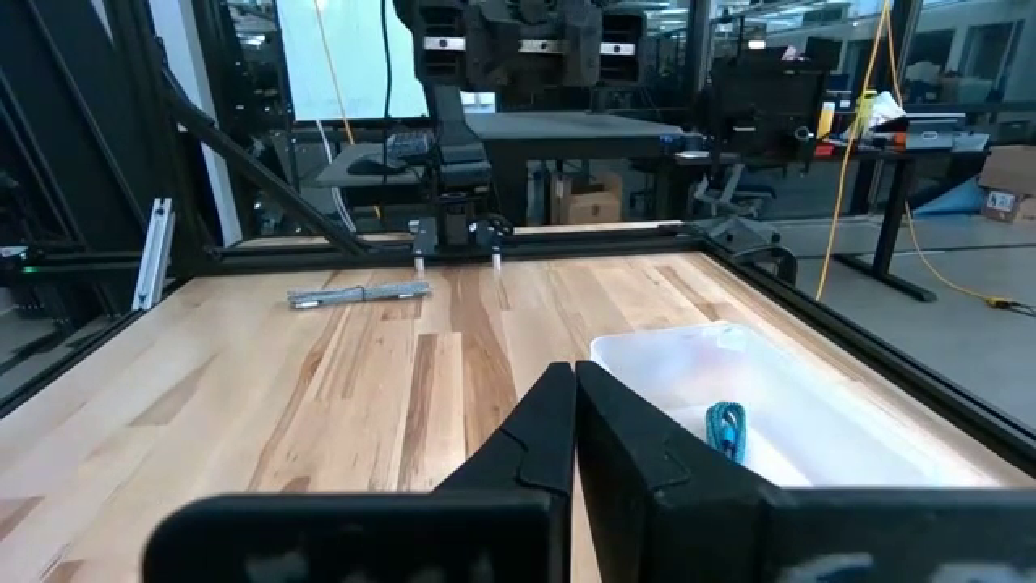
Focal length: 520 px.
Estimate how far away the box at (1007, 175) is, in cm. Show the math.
Physical size ≈ 31.0 cm
Opposite edges: (1007, 146), (1007, 191)
Size in pixels = 191 - 146 = 45 px
Distance from the camera = focal length * physical size / size in pixels = 520 * 31.0 / 45 = 358.2 cm
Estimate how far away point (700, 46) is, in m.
3.357
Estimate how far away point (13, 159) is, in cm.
212.3
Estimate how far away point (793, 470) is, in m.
0.347
